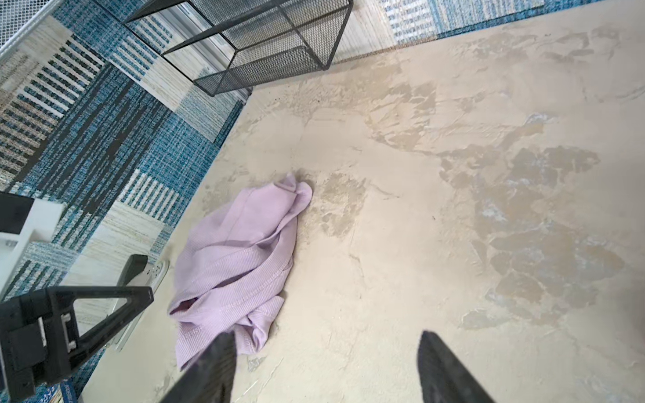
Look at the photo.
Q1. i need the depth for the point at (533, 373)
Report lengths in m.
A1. 0.209 metres.

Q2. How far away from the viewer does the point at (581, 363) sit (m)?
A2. 0.198 metres.

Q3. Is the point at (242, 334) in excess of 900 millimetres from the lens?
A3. No.

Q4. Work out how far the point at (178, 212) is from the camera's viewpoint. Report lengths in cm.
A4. 70.0 centimetres.

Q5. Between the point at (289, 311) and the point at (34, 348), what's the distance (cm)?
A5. 21.5 centimetres.

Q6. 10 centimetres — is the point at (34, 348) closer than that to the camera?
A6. No.

